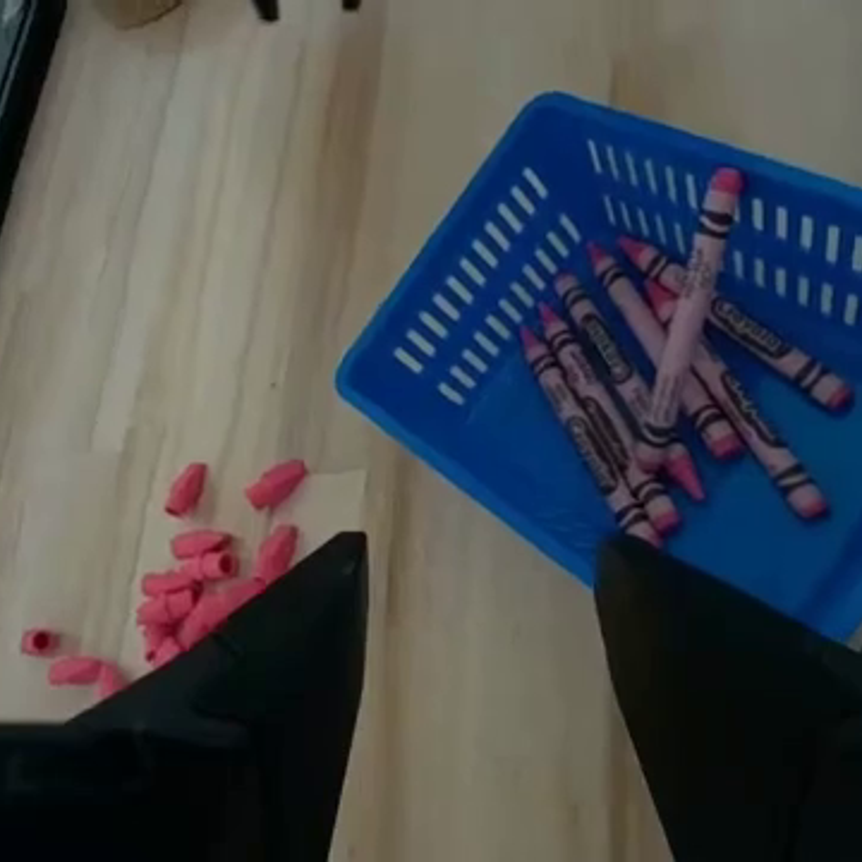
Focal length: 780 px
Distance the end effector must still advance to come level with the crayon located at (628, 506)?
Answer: 4.5 in
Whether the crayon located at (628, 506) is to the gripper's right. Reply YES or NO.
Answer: YES
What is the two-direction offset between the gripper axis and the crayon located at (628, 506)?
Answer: 2.0 in right, 1.7 in down
